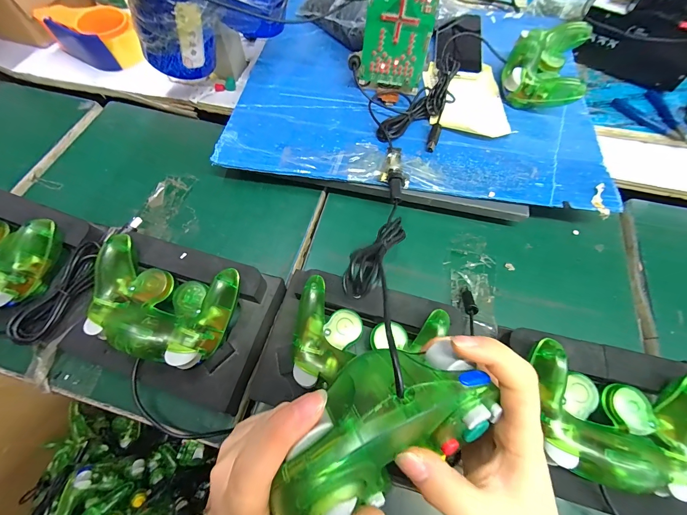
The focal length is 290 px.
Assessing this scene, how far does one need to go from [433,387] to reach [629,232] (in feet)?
1.442

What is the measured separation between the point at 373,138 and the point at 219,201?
0.230 metres

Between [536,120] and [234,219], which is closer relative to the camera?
[234,219]

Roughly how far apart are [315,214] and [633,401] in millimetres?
372

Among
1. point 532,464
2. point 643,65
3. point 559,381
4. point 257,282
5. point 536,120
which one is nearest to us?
point 532,464

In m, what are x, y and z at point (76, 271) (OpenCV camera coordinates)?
(-0.288, 0.015, 0.315)

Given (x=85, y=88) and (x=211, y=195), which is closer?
(x=211, y=195)

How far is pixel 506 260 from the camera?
37.2 centimetres

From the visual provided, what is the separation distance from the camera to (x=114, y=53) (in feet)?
1.636

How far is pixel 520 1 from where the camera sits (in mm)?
625

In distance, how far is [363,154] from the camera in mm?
390

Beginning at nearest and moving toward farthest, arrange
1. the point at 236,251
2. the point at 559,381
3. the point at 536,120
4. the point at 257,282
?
1. the point at 559,381
2. the point at 257,282
3. the point at 236,251
4. the point at 536,120

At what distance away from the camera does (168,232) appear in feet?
1.237

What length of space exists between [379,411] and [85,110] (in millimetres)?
629

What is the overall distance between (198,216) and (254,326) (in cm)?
18.5

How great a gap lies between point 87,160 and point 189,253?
272mm

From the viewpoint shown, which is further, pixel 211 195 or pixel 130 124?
pixel 130 124

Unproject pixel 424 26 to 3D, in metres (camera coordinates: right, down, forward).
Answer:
(0.105, -0.302, 0.381)

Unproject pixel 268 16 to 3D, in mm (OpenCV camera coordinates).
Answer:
(-99, -320, 388)

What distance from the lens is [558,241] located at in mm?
386

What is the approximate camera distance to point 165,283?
0.975 ft

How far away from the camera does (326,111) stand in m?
0.426

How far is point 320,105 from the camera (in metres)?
0.433
